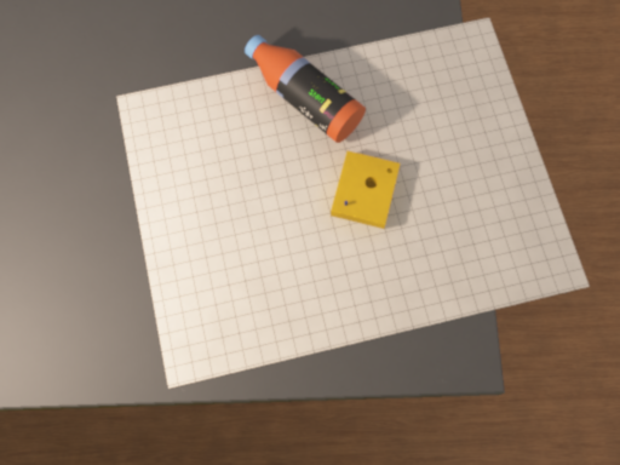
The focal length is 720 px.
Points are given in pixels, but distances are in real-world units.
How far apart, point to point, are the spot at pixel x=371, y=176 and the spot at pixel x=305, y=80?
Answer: 15 centimeters
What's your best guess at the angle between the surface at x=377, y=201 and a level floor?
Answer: 0 deg
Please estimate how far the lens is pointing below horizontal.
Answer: 72 deg
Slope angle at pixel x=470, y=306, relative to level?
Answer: 1 deg
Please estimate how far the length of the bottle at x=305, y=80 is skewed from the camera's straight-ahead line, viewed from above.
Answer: 47 deg
